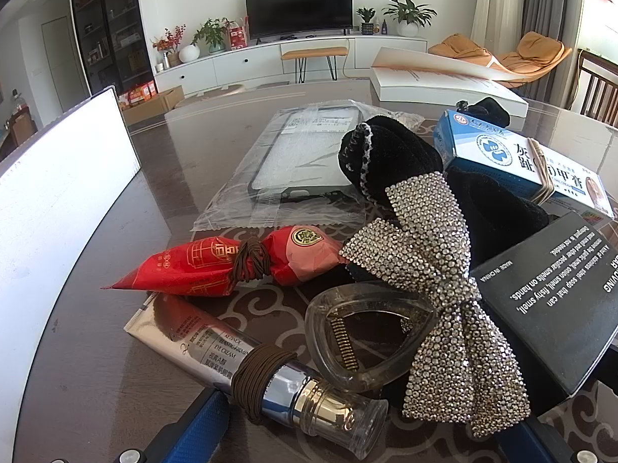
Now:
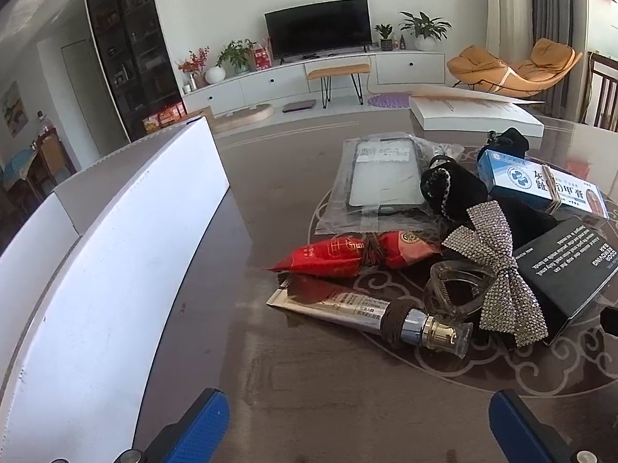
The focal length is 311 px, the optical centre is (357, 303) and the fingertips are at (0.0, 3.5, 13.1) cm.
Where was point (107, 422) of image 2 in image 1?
out of view
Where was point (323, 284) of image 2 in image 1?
[184, 307]
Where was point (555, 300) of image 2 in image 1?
[548, 361]
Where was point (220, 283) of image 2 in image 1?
[95, 295]
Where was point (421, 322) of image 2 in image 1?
[293, 392]
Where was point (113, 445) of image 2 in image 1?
out of view
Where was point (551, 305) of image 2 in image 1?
[540, 371]
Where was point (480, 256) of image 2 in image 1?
[407, 277]
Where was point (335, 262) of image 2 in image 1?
[196, 276]
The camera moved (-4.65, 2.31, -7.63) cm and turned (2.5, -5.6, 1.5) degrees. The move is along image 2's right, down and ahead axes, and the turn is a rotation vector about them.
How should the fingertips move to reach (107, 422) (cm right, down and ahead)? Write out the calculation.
Same point in image 1: out of view, so can't triangulate
Estimated depth ≈ 13.5 cm
Right of the camera ≈ -15.4 cm
Down from the camera ≈ 7.4 cm
Offset = (right, down, depth) - fingertips = (-15.4, 7.4, 13.5) - (0.0, 3.5, 13.1) = (-15.4, 3.9, 0.4) cm
Between the fingers? no
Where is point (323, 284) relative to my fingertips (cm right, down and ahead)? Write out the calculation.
Same point in image 1: (184, 307)
Lens distortion: too large to triangulate
Estimated depth ≈ 21.6 cm
Right of the camera = (x - centre x) * depth / focal length = (323 - 357) * 21.6 / 311 = -2.4 cm
Down from the camera = (y - centre y) * depth / focal length = (284 - 303) * 21.6 / 311 = -1.3 cm
Offset = (right, down, depth) - fingertips = (-2.4, -1.3, 21.6) - (0.0, 3.5, 13.1) = (-2.4, -4.8, 8.5) cm
Between the fingers? no
